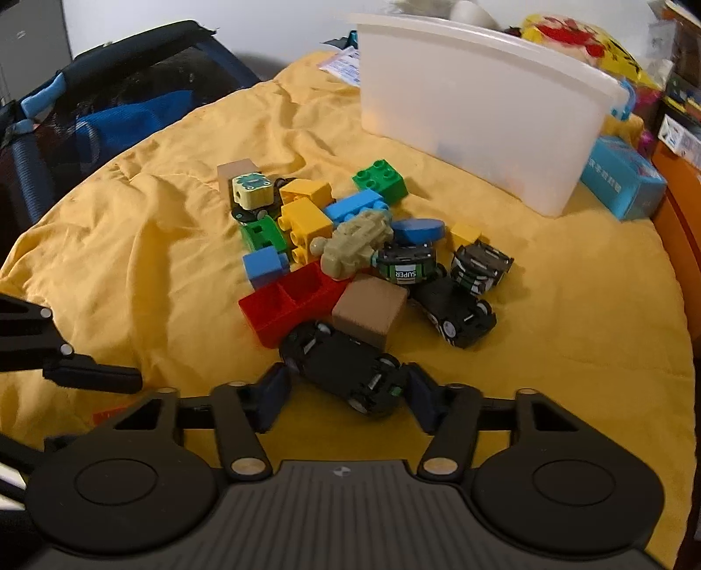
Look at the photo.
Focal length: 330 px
> Guess how far the white bin seen at (482, 110) is from the lens.
1) 98.6 cm
2) 47.3 cm
3) 22.7 cm
4) 205.6 cm
3
> Guess how far the brown cube seen at (370, 314) is from the lens.
1) 31.6 cm
2) 15.4 cm
3) 65.1 cm
4) 7.5 cm
2
> Guess how far the spot at pixel (174, 114) is from the lens.
1) 15.4 cm
2) 52.2 cm
3) 96.4 cm
4) 28.3 cm
2
> Guess how far the spot at pixel (229, 152) is from the lens.
1) 56.4 cm
2) 29.7 cm
2
> Guess how far the upturned black toy car seen at (346, 373) is from the lens.
1) 10.5 cm
2) 14.9 cm
3) 7.4 cm
4) 21.0 cm
2
> Guess how far the spot at pixel (600, 285) is from the lens.
1) 63.5 cm
2) 19.3 cm
3) 35.0 cm
2
